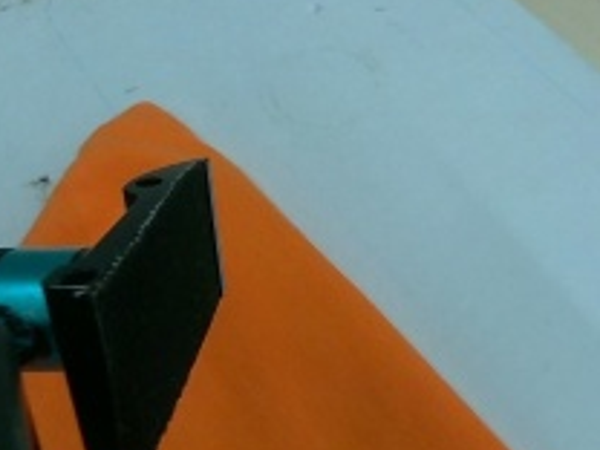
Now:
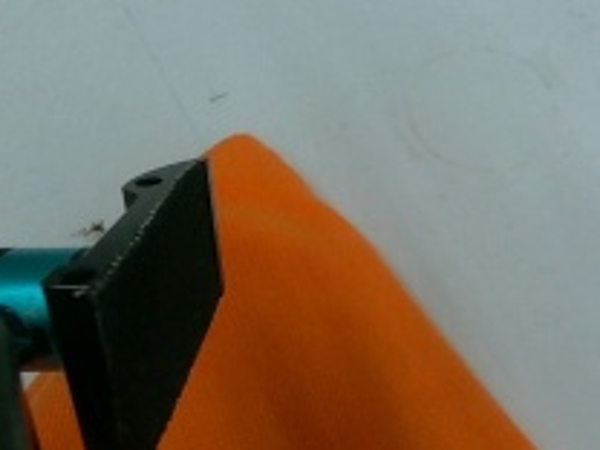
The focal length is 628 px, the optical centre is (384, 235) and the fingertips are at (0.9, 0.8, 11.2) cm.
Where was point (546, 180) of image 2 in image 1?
[370, 130]
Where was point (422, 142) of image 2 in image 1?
[280, 111]
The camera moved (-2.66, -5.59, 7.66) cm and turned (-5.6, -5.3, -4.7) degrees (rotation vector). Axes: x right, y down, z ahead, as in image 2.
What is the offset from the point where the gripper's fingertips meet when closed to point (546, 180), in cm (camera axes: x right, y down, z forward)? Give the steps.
Match in image 1: (370, 130)
Lens distortion: small
With the camera's turn undone = (370, 130) rotated by (5.6, 5.3, 4.7) degrees = (440, 67)
Disparity in y = 67 − 180 = -113 px
Pixels from centre = 67 − 235 = -168 px
Depth = (focal length × move down − pixels from centre × move ahead) / disparity = (628 × (-5.59) − (-168) × 7.66) / (-113) = (-3510.52 − (-1286.88)) / (-113) = -2223.64 / (-113) = 19.7 cm
Right of the camera = (x − centre x) × depth / focal length = (546 − 384) × 19.7 / 628 = 5.1 cm
Down from the camera = (y − centre y) × depth / focal length = (180 − 235) × 19.7 / 628 = -1.7 cm
From the fingertips = (right, down, depth) − fingertips = (5.1, -1.7, 19.7) − (0.9, 0.8, 11.2) = (4.2, -2.5, 8.5) cm
Is that point where the fingertips would close? no
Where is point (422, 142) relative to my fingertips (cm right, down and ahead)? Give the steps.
Match in image 1: (280, 111)
Lens distortion: small
With the camera's turn undone = (280, 111) rotated by (5.6, 5.3, 4.7) degrees = (350, 42)
Disparity in y = 42 − 142 = -100 px
Pixels from centre = 42 − 235 = -193 px
Depth = (focal length × move down − pixels from centre × move ahead) / disparity = (628 × (-5.59) − (-193) × 7.66) / (-100) = (-3510.52 − (-1478.38)) / (-100) = -2032.14 / (-100) = 20.3 cm
Right of the camera = (x − centre x) × depth / focal length = (422 − 384) × 20.3 / 628 = 1.2 cm
Down from the camera = (y − centre y) × depth / focal length = (142 − 235) × 20.3 / 628 = -3.0 cm
From the fingertips = (right, down, depth) − fingertips = (1.2, -3.0, 20.3) − (0.9, 0.8, 11.2) = (0.3, -3.8, 9.1) cm
Is that point where the fingertips would close? no
